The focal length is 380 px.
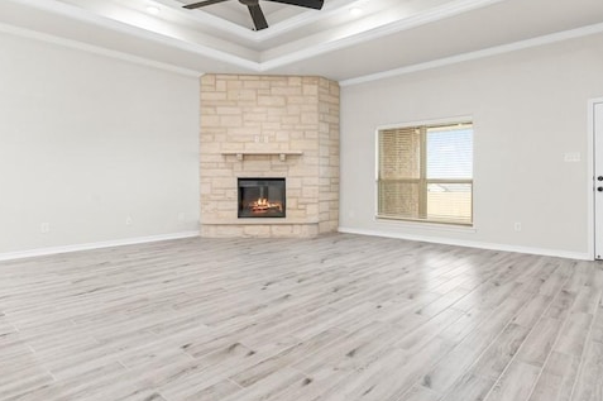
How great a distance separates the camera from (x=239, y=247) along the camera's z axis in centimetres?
554

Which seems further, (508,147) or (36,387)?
(508,147)

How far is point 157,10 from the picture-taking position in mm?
4794

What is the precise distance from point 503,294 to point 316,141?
404 cm

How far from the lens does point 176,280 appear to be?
3797mm

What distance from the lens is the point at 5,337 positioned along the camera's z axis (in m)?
2.51

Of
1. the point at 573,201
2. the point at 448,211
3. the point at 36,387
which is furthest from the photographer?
the point at 448,211

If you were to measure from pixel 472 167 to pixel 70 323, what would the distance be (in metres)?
5.17

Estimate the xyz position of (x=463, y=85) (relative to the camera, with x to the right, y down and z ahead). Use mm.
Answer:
(2396, -1704, 5440)

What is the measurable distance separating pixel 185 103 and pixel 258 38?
1772mm

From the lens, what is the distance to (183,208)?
21.3 ft

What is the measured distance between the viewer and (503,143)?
16.7 feet

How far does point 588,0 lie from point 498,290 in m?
3.09

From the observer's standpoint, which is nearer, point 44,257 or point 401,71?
point 44,257

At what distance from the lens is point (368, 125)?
6662mm

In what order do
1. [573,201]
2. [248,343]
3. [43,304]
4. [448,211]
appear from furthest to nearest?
[448,211] > [573,201] > [43,304] > [248,343]

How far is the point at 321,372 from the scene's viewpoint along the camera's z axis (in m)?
1.98

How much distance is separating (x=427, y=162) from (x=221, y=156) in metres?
3.48

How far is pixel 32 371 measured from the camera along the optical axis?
207 cm

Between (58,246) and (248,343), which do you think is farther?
(58,246)

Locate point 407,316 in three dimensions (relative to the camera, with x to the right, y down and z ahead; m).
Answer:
(0.75, 0.81, 2.71)

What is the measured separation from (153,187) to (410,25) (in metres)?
4.43

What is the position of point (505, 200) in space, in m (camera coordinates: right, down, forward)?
(2.80, -0.01, 5.13)
